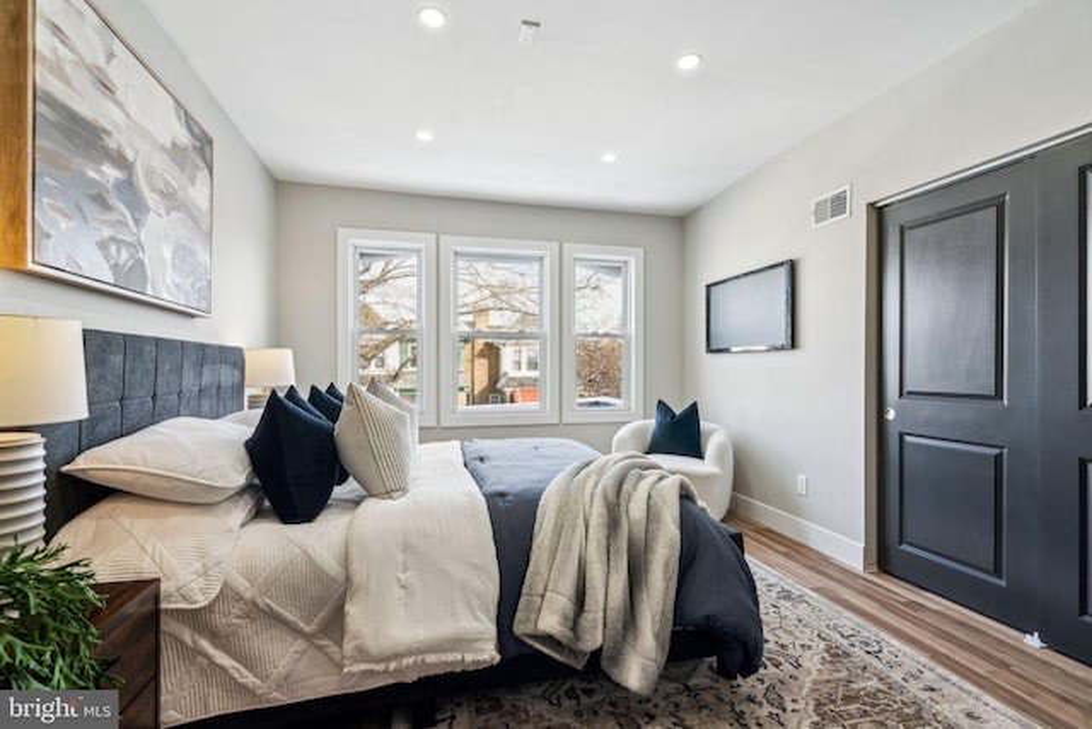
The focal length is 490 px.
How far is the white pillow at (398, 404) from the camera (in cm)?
257.4
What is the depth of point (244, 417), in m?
2.232
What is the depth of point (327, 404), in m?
2.244
